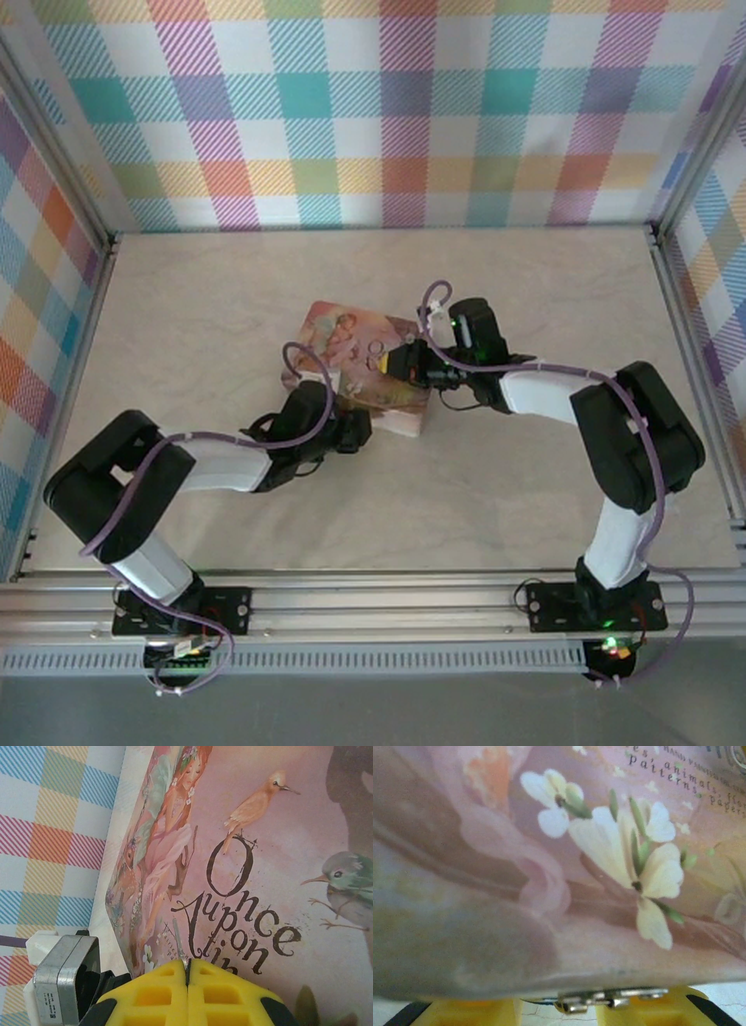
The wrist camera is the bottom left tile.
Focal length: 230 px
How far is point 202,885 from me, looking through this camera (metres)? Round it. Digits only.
0.11
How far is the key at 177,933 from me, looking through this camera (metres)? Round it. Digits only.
0.12
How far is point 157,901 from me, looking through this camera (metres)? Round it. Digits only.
0.14
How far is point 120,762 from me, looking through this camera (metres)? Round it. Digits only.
0.63
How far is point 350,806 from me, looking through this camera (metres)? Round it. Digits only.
0.06
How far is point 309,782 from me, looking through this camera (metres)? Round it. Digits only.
0.07
